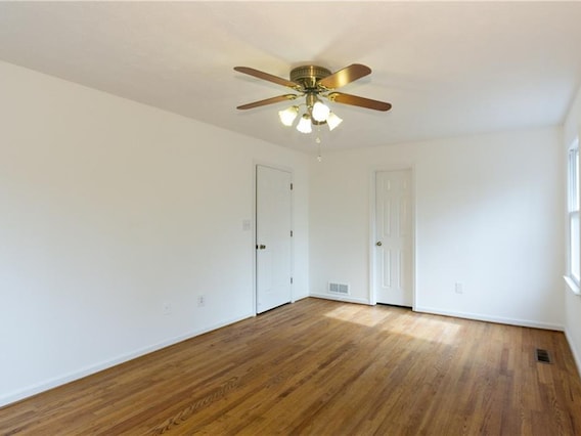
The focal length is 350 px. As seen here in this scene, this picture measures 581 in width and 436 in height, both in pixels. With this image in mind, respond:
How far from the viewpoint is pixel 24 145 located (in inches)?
101

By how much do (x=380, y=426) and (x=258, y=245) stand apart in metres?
2.87

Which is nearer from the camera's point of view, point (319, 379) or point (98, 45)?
point (98, 45)

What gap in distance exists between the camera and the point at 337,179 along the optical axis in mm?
5562

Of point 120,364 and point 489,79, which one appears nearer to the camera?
point 489,79

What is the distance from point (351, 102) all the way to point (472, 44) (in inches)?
31.1

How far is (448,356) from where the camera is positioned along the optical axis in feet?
10.9

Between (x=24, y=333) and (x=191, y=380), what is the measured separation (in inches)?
49.9

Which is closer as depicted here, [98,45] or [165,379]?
[98,45]

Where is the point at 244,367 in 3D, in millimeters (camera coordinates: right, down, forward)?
(-403, 1328, 3107)

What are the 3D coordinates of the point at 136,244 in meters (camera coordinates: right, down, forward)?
(-1.45, 0.25, 3.31)

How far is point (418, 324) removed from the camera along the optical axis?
428cm

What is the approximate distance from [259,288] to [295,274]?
2.90 feet

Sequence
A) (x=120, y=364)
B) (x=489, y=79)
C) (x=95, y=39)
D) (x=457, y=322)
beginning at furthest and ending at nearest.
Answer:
(x=457, y=322) → (x=120, y=364) → (x=489, y=79) → (x=95, y=39)

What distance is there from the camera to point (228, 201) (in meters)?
4.31

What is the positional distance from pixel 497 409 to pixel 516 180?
2.83 meters

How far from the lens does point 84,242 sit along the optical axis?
292cm

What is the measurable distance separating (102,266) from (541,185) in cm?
474

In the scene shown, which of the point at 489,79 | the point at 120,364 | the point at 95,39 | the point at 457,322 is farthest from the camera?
the point at 457,322

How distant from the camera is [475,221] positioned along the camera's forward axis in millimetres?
4429

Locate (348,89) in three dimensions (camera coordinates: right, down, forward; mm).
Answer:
(477, -1058, 2877)

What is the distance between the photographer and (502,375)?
2912mm

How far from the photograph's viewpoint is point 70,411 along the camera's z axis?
2.41 m
